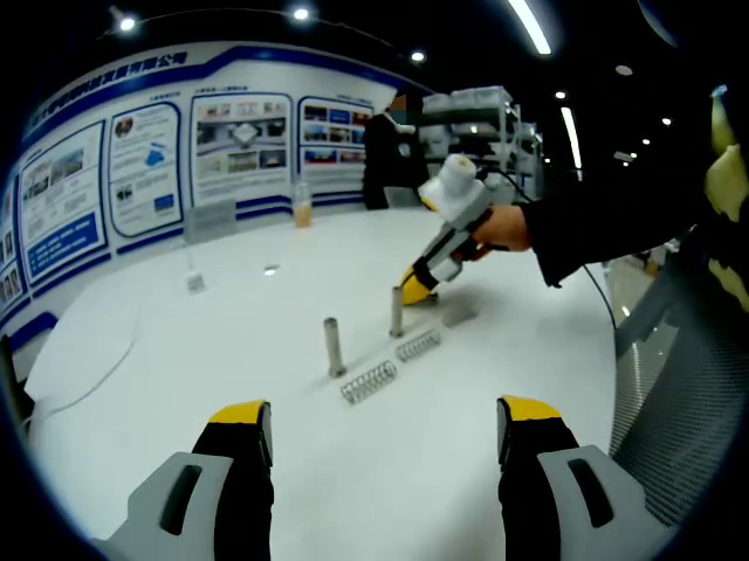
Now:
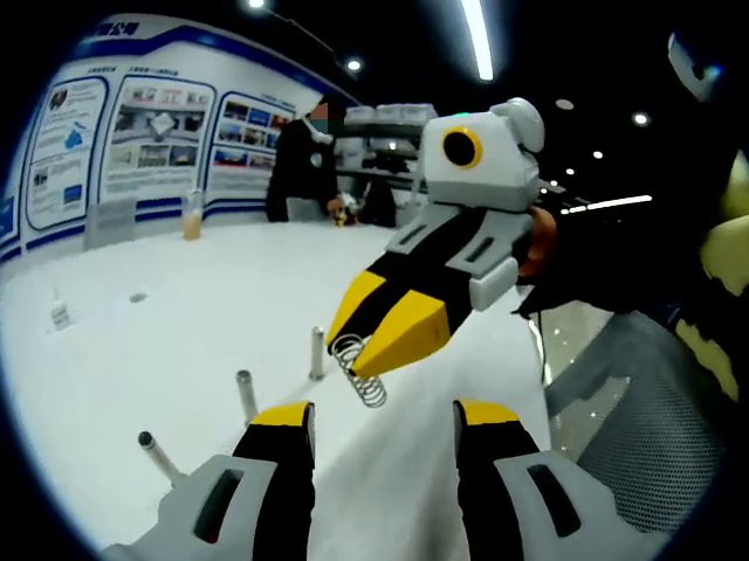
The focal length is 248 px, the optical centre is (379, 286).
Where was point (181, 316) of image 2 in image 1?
[320, 275]
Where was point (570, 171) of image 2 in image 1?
[646, 141]
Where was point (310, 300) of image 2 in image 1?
hidden
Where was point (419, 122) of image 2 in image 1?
[494, 104]
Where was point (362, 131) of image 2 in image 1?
[442, 118]
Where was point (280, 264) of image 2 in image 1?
[393, 240]
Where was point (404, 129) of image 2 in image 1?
[481, 112]
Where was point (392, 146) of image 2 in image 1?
[474, 130]
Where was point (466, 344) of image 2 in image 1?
[552, 294]
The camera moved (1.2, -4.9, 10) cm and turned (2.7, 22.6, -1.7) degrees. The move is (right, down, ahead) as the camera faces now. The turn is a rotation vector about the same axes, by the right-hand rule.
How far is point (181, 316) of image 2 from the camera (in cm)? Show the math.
Match in image 1: (320, 275)
Lens distortion: too large to triangulate
Depth by eye ≈ 27.1 cm
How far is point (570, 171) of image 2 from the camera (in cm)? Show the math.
Match in image 1: (646, 141)
Lens distortion: too large to triangulate
Depth by eye ≈ 334.3 cm
